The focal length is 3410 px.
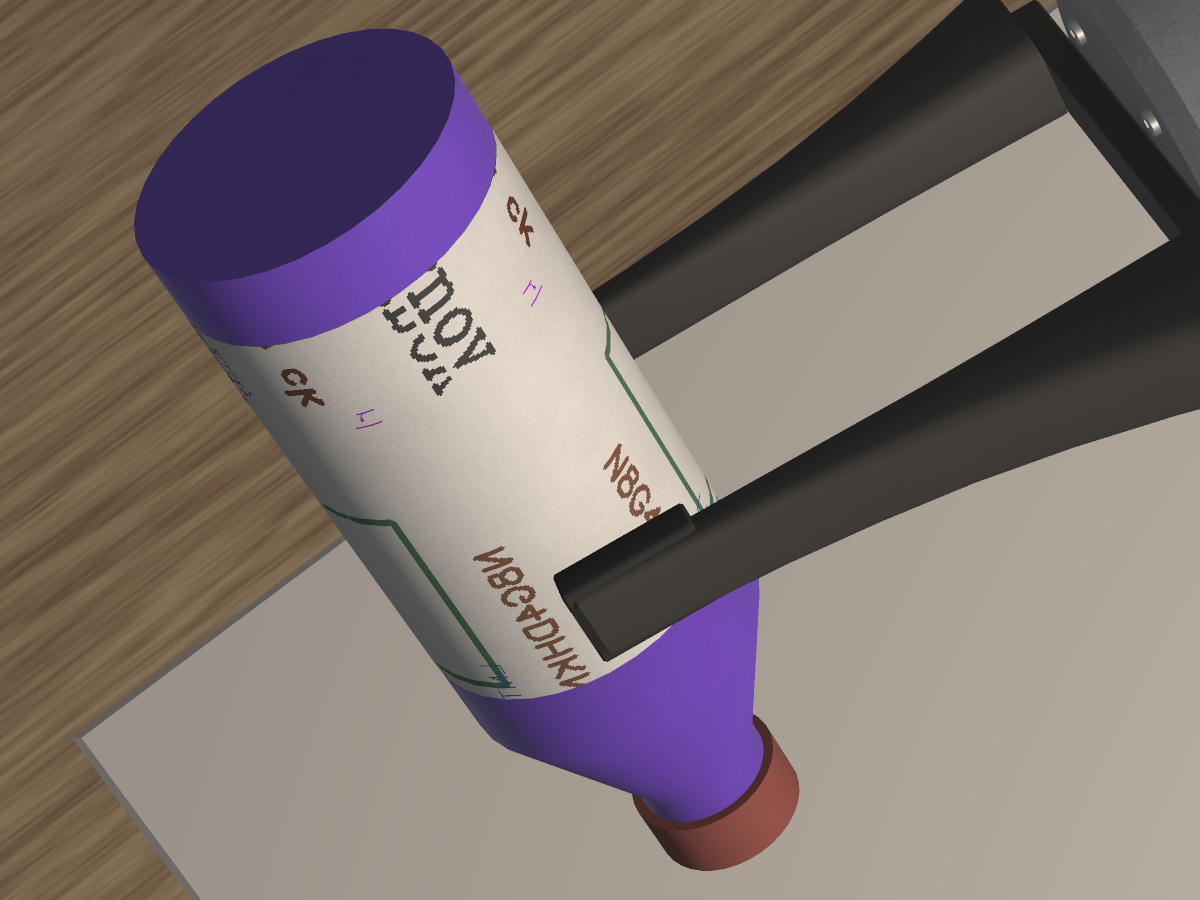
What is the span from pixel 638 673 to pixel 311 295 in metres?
0.103

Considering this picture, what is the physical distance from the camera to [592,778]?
2.083 feet

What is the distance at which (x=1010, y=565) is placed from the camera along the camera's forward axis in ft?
2.884

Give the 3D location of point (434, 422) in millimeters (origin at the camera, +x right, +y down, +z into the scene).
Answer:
(-27, -5, 562)

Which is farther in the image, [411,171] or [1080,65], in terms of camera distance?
[1080,65]

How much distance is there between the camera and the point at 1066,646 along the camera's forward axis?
0.874 m

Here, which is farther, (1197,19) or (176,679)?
(176,679)

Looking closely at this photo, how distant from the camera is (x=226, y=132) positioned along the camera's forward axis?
0.575 metres

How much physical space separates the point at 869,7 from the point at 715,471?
33.83 inches

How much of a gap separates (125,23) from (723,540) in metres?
1.185

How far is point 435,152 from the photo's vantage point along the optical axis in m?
0.544

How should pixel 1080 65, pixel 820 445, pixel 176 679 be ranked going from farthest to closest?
1. pixel 176 679
2. pixel 1080 65
3. pixel 820 445

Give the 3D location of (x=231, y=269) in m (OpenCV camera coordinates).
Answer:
(-0.059, -0.029, 0.545)

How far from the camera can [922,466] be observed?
574mm

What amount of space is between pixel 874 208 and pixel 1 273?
110.2 cm

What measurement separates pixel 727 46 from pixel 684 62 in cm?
2.3

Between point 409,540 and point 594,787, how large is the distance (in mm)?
296

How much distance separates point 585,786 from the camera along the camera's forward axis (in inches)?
34.16

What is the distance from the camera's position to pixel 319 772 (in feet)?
2.853

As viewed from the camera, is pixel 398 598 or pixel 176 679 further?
pixel 176 679

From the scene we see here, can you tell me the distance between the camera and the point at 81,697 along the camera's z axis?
5.363 ft

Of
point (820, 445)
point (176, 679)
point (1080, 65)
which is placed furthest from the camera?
point (176, 679)

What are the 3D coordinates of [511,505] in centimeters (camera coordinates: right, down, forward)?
(-1.5, 0.9, 57.6)
